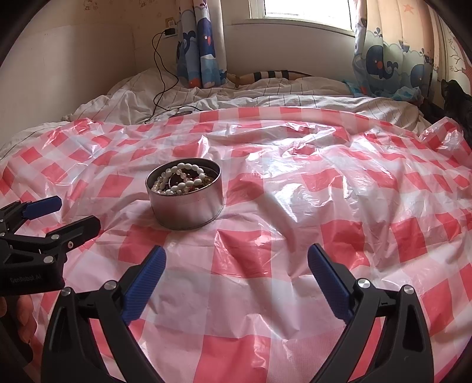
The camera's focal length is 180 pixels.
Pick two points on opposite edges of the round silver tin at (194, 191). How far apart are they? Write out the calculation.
Real size ~ 9.0 cm
Edge pixels: (150, 204), (222, 184)
Apparent size = sqrt((222 - 150)**2 + (204 - 184)**2) = 75 px
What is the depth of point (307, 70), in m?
0.76
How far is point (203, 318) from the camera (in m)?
0.12
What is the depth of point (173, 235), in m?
0.19
